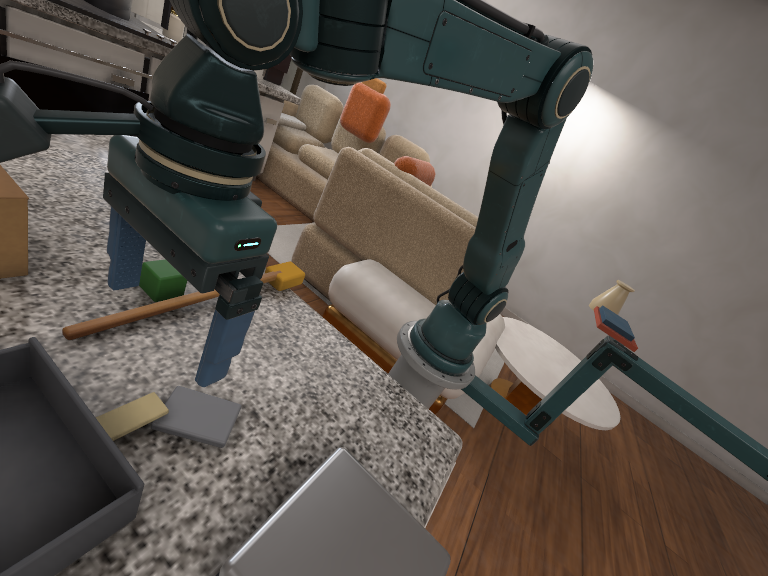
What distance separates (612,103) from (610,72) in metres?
0.247

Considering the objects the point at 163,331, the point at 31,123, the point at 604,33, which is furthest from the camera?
the point at 604,33

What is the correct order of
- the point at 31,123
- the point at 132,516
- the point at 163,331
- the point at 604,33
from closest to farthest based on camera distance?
the point at 31,123 → the point at 132,516 → the point at 163,331 → the point at 604,33

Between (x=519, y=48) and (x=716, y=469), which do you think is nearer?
(x=519, y=48)

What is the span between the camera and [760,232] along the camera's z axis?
2.647 metres

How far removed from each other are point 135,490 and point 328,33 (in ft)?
1.070

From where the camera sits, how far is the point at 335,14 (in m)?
0.185

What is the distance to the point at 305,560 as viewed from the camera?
267mm

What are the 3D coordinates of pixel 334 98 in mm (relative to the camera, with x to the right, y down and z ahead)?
(-519, -1986, 3602)

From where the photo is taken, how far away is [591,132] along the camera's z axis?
302.5 cm

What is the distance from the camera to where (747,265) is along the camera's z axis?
2.720 meters

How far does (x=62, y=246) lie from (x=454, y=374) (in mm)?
636

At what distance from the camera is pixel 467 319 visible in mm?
651

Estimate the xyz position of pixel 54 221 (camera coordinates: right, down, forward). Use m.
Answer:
(-0.465, -0.094, 0.485)

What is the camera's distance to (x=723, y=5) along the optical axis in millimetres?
2502

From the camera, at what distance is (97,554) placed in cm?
24.4

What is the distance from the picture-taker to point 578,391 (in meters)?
0.611

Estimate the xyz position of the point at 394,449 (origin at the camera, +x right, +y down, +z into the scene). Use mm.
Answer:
(13, 205, 437)

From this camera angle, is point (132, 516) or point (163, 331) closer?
point (132, 516)

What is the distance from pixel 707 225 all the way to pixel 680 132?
77.9 cm

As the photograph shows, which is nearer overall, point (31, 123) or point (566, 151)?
point (31, 123)

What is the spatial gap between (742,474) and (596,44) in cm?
391.4

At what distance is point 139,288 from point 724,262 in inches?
152.11
